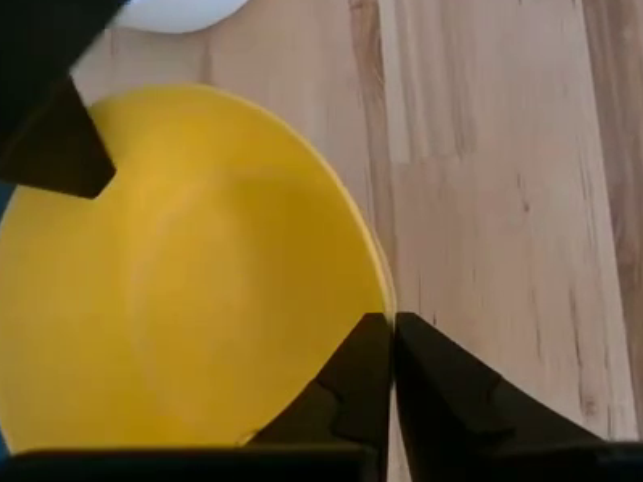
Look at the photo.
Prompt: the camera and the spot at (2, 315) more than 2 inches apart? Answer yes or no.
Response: Yes

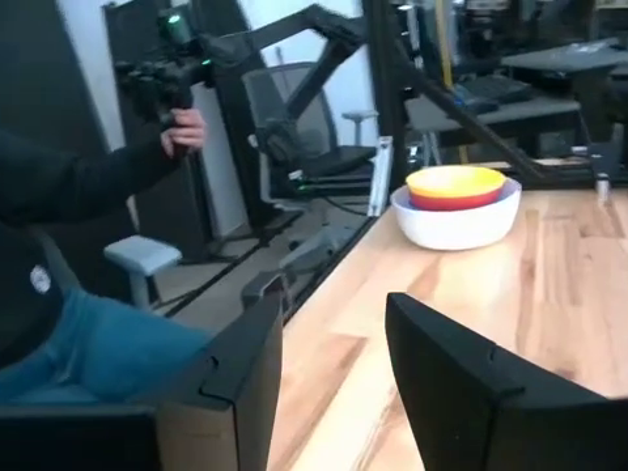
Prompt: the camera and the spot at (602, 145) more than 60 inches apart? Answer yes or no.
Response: No

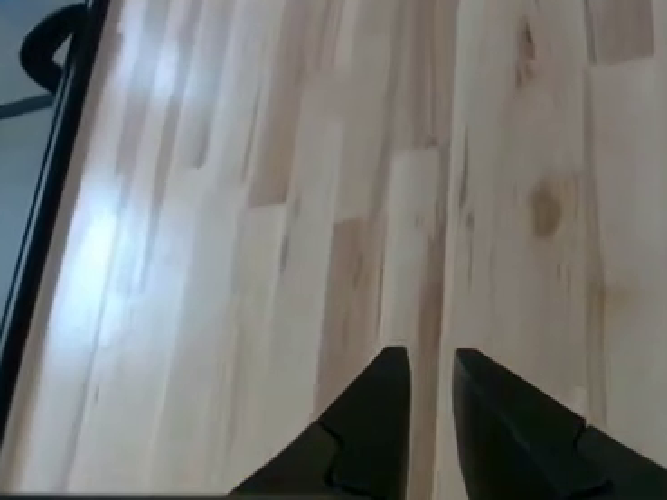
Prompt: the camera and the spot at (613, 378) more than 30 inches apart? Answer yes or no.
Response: No

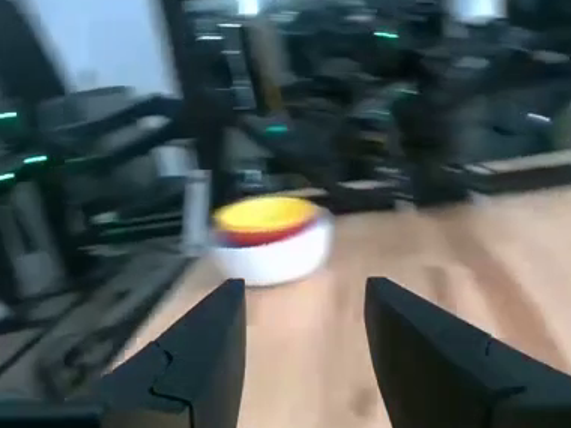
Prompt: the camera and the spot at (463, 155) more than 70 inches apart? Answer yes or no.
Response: No

